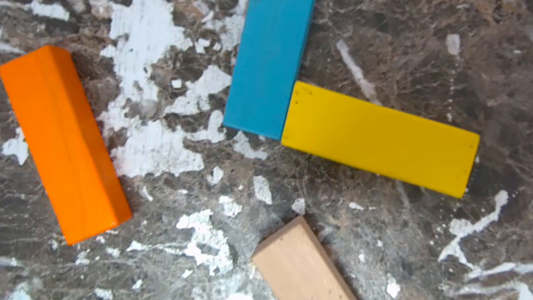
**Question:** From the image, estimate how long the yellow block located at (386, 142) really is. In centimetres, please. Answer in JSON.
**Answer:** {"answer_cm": 8.9}

